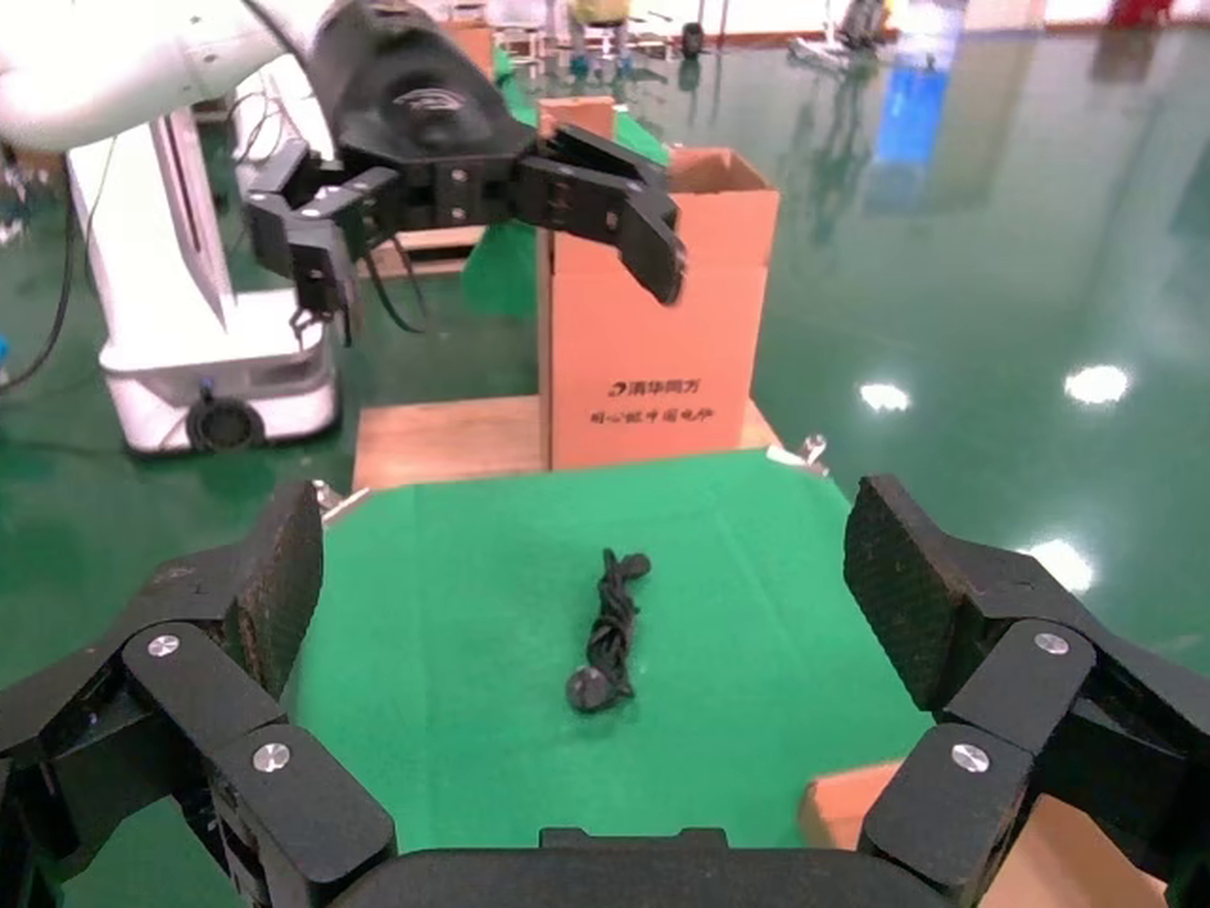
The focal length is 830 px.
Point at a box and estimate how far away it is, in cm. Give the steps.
Location: (645, 364)
Opposite edges: (543, 308), (760, 308)
Size in the image = 760 - 543 = 217 px
Real size: about 39.8 cm
Distance = focal length * real size / size in the image = 830 * 39.8 / 217 = 152.2 cm
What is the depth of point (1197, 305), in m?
2.522
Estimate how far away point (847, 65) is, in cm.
533.8
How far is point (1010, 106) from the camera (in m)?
4.489
